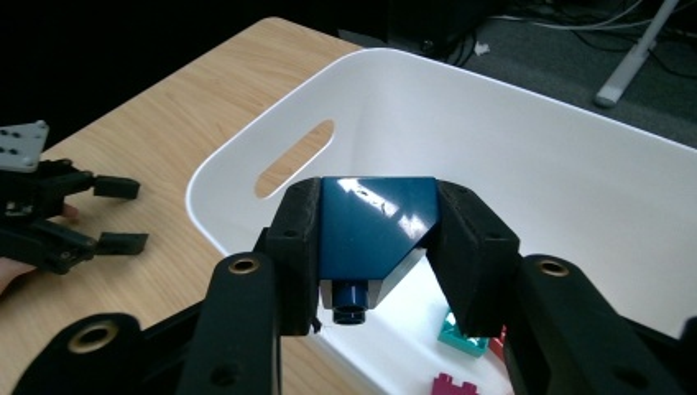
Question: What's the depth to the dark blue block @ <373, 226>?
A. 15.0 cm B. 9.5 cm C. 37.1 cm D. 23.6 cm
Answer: B

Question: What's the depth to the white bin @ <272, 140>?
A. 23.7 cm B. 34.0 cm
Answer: A

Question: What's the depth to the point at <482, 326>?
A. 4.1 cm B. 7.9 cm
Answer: B

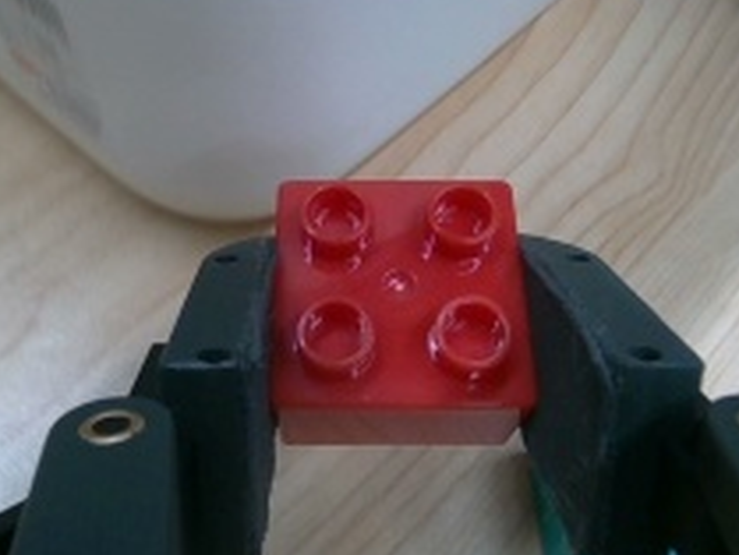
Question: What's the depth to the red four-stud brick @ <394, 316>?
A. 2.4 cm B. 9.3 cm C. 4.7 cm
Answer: B

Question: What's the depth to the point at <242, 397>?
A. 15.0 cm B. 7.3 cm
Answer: B

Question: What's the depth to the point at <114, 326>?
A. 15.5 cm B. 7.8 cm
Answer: A

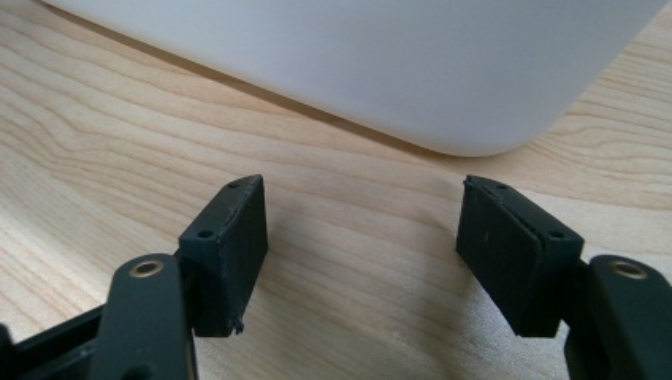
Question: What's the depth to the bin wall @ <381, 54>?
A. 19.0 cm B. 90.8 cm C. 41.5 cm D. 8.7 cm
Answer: D

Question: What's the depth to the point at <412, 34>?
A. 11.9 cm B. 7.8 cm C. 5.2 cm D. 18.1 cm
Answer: B

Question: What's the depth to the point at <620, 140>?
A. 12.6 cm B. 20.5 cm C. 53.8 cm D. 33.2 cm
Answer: A

